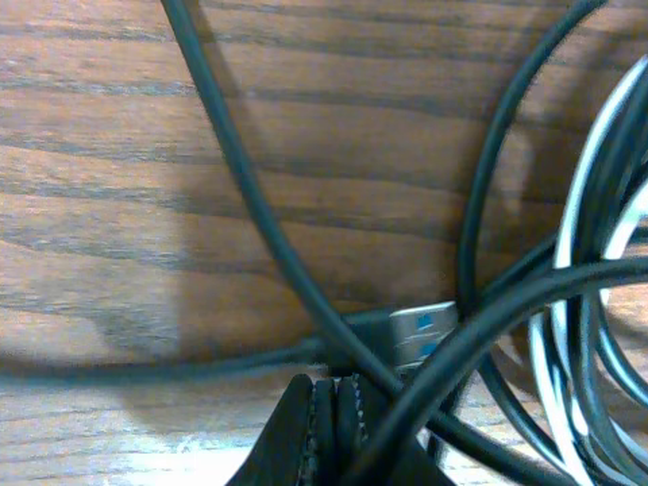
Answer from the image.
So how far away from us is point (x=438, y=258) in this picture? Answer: Around 4.2 inches
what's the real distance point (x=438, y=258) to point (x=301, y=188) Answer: Around 1.5 inches
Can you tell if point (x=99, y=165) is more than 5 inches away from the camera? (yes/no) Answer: No
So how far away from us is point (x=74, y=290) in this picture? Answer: Around 4.0 inches
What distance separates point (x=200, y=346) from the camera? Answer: Around 4.1 inches
